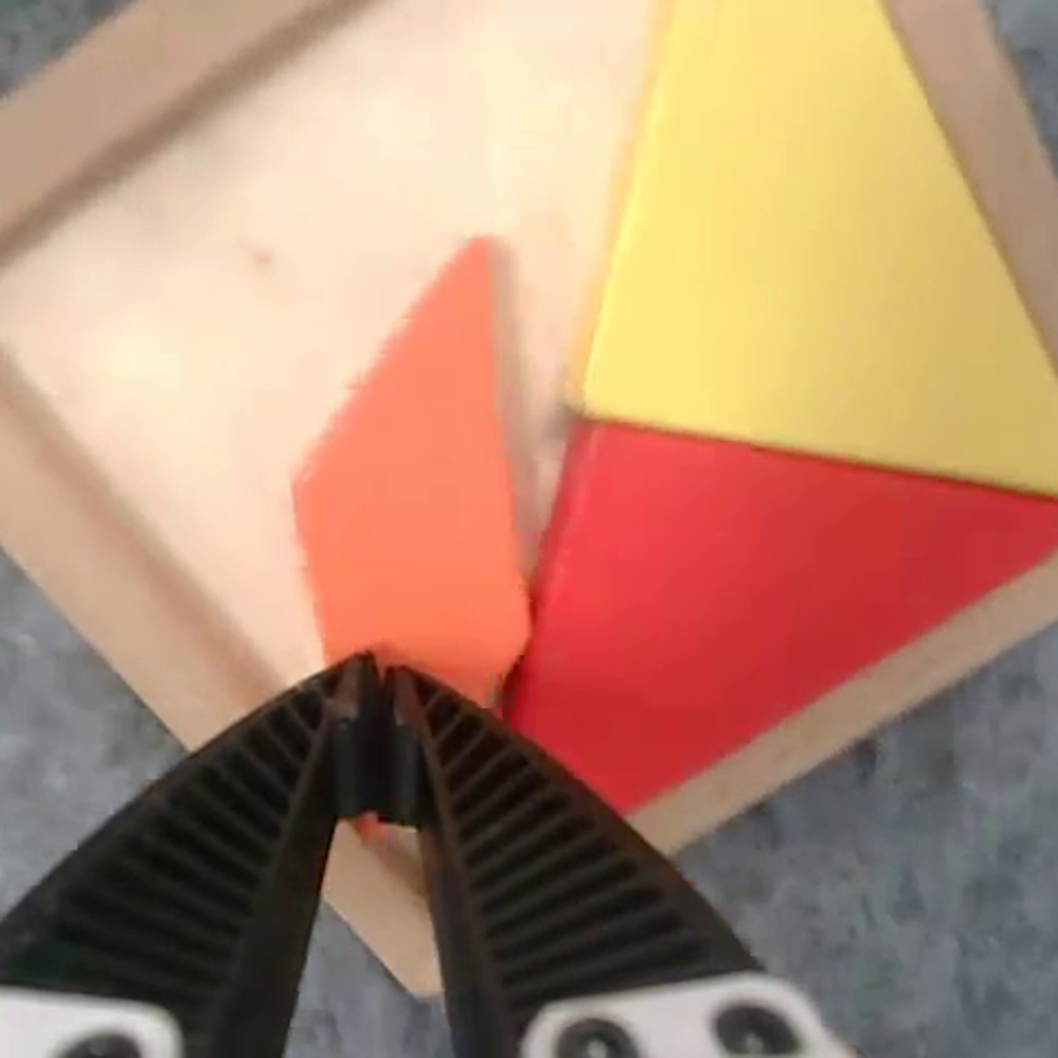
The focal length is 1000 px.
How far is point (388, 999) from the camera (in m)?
0.14
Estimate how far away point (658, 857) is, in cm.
9.2
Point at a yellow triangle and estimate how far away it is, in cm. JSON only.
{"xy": [808, 246], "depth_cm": 11.3}
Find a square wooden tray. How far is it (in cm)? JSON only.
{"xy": [58, 476], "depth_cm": 11.6}
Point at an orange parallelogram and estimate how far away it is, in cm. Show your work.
Location: (408, 507)
Edge pixels: (294, 487), (509, 466)
Size in the image = √((509 - 294)² + (487 - 466)²) = 216 px
Actual size ≈ 2.6 cm
Depth = focal length · actual size / size in the image = 1000 · 2.6 / 216 = 12.0 cm
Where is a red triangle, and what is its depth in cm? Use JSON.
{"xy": [742, 587], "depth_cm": 12.5}
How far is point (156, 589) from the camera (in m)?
0.12
